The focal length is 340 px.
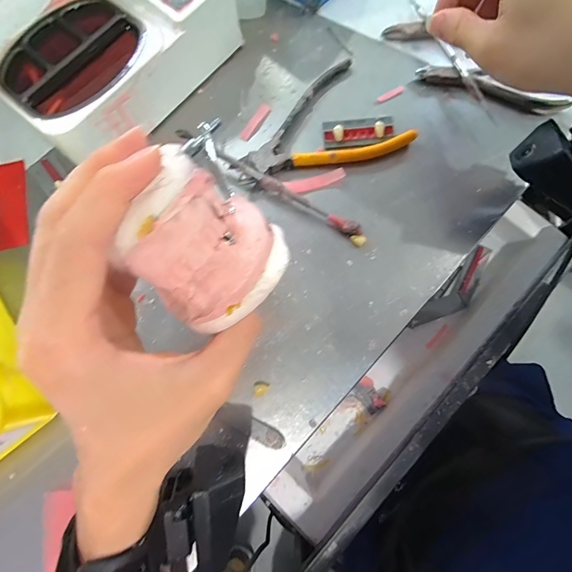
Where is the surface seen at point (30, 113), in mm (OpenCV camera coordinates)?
(-187, -126, 253)

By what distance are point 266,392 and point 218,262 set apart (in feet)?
0.449

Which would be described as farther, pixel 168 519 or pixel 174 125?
pixel 174 125

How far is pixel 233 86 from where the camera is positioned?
1.018 feet

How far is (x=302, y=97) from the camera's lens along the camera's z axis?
0.297 m

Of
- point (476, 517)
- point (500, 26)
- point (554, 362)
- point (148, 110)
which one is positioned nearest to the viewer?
point (500, 26)

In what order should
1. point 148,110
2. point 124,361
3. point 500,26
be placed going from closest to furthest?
1. point 124,361
2. point 500,26
3. point 148,110

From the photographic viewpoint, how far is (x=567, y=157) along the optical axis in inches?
7.96

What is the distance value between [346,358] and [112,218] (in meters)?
0.188

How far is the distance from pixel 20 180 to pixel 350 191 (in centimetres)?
28.3

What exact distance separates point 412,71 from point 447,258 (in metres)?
0.177

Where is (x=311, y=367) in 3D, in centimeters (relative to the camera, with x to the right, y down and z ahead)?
(1.9, 6.0, 25.4)

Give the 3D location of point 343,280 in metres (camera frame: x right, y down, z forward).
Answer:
(0.044, -0.004, 0.265)

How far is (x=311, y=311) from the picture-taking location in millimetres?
262

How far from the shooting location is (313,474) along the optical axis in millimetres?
392

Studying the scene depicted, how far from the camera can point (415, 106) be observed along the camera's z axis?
0.998ft

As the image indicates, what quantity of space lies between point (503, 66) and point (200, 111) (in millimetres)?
233

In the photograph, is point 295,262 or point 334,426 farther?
point 334,426

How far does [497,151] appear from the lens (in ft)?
0.926

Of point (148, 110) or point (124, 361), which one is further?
point (148, 110)

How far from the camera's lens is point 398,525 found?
0.420 metres

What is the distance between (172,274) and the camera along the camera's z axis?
0.139 meters

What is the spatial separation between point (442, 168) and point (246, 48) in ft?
0.699
